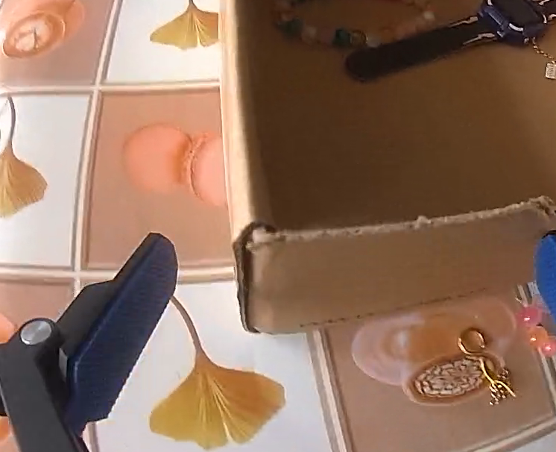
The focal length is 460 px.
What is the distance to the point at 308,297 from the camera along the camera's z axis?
0.125 metres

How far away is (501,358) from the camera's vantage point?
18.2cm

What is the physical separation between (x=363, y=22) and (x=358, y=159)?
0.319 ft

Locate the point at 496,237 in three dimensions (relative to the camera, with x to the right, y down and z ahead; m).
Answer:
(0.049, 0.004, 0.095)

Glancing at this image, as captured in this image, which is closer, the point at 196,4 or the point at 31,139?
the point at 31,139

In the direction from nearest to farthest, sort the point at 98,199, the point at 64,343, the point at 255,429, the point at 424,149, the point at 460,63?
the point at 64,343
the point at 255,429
the point at 98,199
the point at 424,149
the point at 460,63

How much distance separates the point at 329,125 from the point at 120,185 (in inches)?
4.19

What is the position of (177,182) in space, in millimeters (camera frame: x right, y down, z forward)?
(-47, -19, 208)

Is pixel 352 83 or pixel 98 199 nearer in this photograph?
pixel 98 199

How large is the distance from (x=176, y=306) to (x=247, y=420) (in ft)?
0.176

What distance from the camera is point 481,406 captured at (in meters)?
0.174

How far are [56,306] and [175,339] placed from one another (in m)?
0.053

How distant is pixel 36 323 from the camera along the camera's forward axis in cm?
8.2

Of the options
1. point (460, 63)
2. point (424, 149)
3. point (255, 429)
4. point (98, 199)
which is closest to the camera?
point (255, 429)

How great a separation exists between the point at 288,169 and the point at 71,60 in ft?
0.458

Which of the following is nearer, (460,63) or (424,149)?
(424,149)

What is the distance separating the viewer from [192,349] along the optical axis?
0.179 m

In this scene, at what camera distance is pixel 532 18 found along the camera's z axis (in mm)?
253

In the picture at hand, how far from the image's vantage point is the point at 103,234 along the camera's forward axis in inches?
7.63

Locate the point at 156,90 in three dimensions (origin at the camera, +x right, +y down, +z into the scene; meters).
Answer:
(-0.065, -0.067, 0.227)

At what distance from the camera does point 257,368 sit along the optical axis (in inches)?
7.01

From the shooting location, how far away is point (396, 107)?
0.231m
